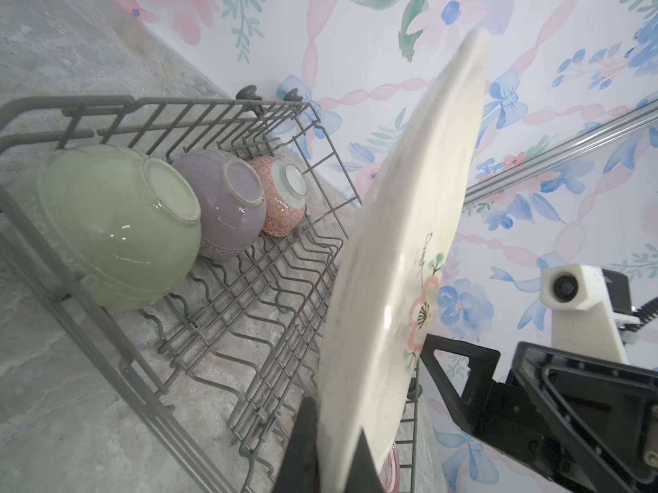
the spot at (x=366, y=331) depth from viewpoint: 7.4 cm
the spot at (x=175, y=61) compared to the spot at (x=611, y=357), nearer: the spot at (x=611, y=357)
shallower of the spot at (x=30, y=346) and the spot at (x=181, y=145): the spot at (x=30, y=346)
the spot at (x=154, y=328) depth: 23.7 cm
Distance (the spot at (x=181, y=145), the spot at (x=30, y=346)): 23.6 cm
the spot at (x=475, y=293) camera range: 74.8 cm
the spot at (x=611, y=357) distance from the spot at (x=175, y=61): 53.0 cm
